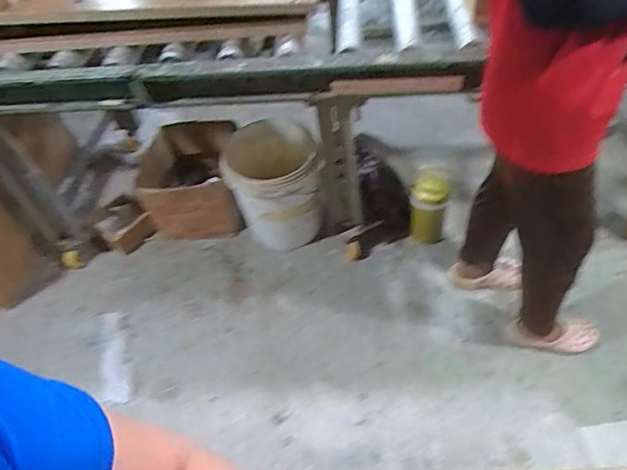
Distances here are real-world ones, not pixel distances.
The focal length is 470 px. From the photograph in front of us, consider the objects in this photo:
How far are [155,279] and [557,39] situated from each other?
139.5cm

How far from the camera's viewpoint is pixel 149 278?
5.459 ft

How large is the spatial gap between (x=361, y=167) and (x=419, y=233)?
14.15 inches

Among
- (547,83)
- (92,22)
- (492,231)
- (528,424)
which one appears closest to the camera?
(547,83)

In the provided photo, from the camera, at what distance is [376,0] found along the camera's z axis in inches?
88.28

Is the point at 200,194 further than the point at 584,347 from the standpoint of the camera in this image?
Yes

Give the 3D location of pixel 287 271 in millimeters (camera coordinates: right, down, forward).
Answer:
(-88, 126, 1637)

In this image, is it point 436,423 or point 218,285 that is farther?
point 218,285

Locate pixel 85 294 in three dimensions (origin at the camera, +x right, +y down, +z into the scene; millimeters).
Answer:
(-749, 198, 1619)

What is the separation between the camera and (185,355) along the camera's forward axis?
4.930ft

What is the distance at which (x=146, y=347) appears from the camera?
1.52 meters

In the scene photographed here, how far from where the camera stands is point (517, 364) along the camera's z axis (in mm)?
1355

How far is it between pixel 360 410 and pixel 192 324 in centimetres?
60.2

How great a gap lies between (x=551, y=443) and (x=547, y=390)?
0.15 metres

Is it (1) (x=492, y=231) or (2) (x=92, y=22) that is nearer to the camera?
(2) (x=92, y=22)

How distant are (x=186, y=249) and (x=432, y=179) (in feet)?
2.93

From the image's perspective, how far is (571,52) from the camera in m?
0.75

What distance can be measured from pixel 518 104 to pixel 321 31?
1511mm

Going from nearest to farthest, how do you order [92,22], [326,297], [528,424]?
[92,22] < [528,424] < [326,297]

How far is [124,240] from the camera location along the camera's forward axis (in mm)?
1722

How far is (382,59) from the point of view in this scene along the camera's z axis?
1.11 metres

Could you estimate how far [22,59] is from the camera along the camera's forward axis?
116.3 cm

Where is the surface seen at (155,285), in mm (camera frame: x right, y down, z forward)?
(-533, 171, 1648)
